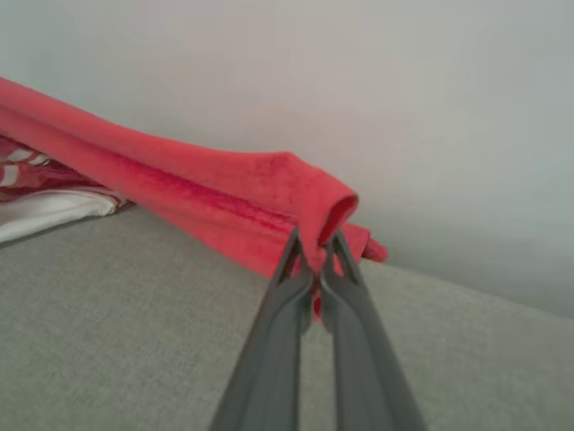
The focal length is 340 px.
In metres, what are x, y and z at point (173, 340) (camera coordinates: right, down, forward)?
(-0.068, 0.075, 0.205)

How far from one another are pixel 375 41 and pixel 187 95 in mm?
170

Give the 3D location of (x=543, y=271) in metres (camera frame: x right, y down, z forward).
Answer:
(0.244, 0.053, 0.297)

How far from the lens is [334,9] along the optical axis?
0.668ft

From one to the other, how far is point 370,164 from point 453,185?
7.0 centimetres

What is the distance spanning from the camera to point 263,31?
23.1cm

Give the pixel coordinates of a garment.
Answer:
(150, 170)

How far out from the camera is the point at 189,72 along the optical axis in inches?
11.04

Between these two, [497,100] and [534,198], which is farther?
[534,198]

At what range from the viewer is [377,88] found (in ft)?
0.754

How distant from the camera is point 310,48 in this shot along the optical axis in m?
0.227

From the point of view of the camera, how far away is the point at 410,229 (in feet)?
1.050

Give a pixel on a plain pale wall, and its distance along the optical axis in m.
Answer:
(492, 108), 0.210 m

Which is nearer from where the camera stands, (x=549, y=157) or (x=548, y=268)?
(x=549, y=157)

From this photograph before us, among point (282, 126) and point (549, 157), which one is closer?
point (549, 157)

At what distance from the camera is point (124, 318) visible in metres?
0.217

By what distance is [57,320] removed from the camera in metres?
0.216

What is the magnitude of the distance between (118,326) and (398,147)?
0.232 m

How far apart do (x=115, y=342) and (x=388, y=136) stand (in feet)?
0.760
